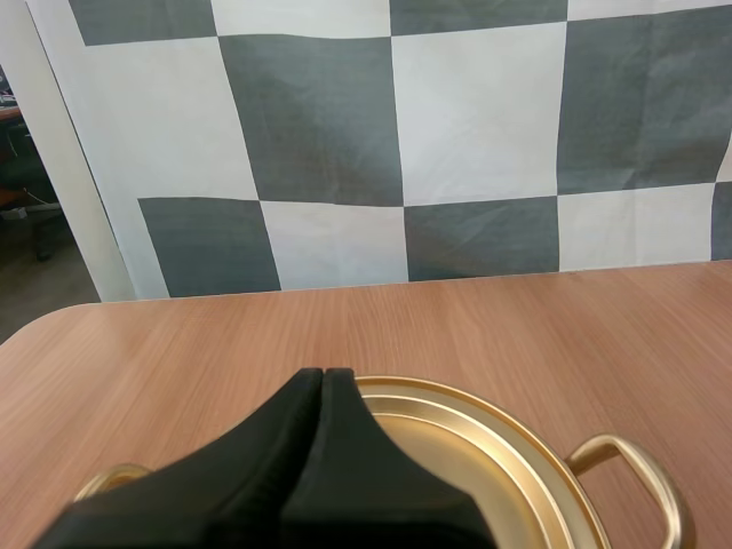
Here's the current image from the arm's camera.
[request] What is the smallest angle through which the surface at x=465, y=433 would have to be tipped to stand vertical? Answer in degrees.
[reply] ~38 deg
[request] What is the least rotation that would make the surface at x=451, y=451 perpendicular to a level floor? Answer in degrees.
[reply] ~76 deg
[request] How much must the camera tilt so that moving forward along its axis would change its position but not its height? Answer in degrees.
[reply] ~29 deg
